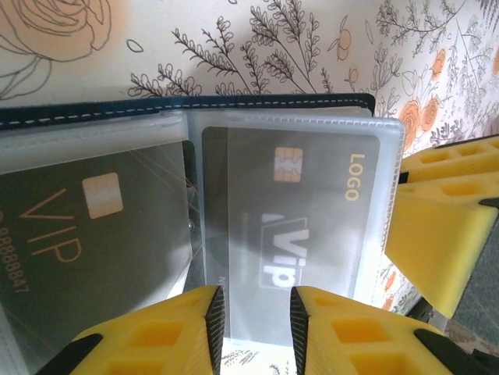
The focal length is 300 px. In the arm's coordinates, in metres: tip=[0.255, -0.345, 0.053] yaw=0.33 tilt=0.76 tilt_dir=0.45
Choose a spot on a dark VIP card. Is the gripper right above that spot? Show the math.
Dark VIP card: at (290, 208)
Where the gripper would land: (211, 265)
Offset right in the picture ≈ 0.019 m
Offset up in the picture ≈ 0.023 m
Picture right, in the arm's axes = (cos(yaw), sin(yaw)) = (cos(0.33), sin(0.33)) = (0.946, 0.324)
Picture up, in the arm's axes = (-sin(yaw), cos(yaw)) = (-0.324, 0.946)
Move = offset right · picture right + offset up · picture up = 0.019 · (0.946, 0.324) + 0.023 · (-0.324, 0.946) = (0.011, 0.028) m
Goal = tip + move = (0.255, -0.345) + (0.011, 0.028) = (0.266, -0.317) m
Length of the move = √(0.011² + 0.028²) = 0.030 m
Lined up (within 0.02 m)? 0.030 ≥ 0.02, so no
